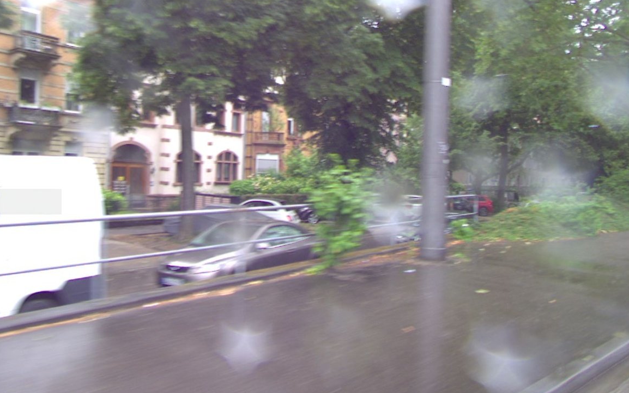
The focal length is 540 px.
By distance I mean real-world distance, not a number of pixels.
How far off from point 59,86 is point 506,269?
82.5 ft

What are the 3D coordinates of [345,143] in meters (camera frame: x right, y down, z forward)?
(1.33, -2.32, 24.97)

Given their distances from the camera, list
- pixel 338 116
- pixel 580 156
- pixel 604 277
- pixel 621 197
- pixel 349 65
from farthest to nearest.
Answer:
1. pixel 580 156
2. pixel 338 116
3. pixel 349 65
4. pixel 621 197
5. pixel 604 277

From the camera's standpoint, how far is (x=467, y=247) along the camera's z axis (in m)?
10.4

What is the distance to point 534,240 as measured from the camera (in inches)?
492

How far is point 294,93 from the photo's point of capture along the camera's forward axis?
73.9ft

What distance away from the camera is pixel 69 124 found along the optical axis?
27.1 m

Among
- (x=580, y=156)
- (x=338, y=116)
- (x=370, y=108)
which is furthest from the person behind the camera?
(x=580, y=156)

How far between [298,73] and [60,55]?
12.8 m

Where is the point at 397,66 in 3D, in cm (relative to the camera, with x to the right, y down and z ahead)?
(310, -483, 2138)

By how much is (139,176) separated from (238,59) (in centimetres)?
1622

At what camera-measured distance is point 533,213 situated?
13438 millimetres

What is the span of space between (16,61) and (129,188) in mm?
9550

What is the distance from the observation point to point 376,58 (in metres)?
21.3

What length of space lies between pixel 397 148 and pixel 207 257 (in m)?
15.5

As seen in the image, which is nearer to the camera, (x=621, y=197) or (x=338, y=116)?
(x=621, y=197)

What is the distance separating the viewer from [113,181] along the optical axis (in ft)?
97.9

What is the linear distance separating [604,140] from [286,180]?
51587mm

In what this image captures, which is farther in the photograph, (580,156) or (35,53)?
(580,156)

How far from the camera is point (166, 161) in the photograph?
1274 inches

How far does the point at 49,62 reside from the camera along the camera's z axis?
83.7 feet

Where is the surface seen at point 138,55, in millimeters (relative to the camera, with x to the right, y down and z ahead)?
(-6378, -4914, 18720)

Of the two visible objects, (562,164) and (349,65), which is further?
(562,164)
